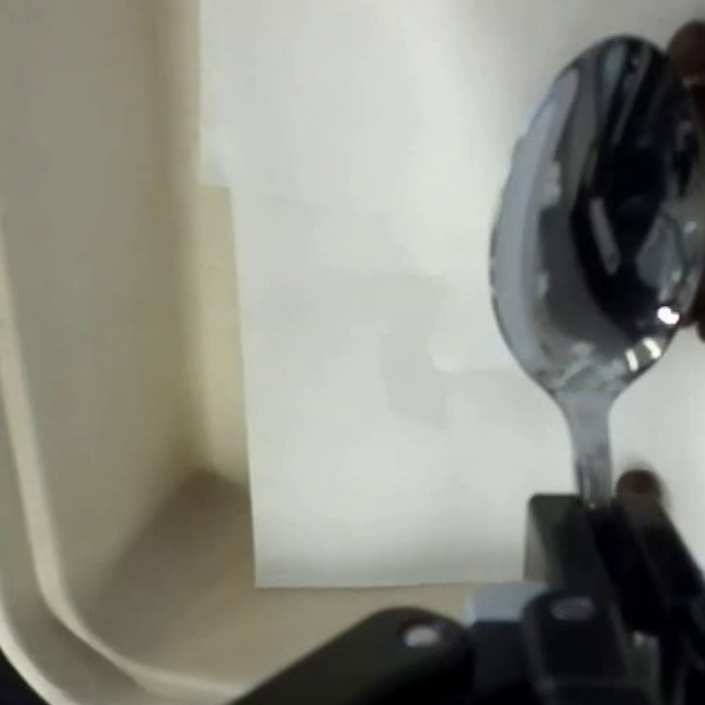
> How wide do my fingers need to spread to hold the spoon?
Probably around 3.3 centimeters.
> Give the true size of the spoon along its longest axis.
I'd say 5.6 centimeters.
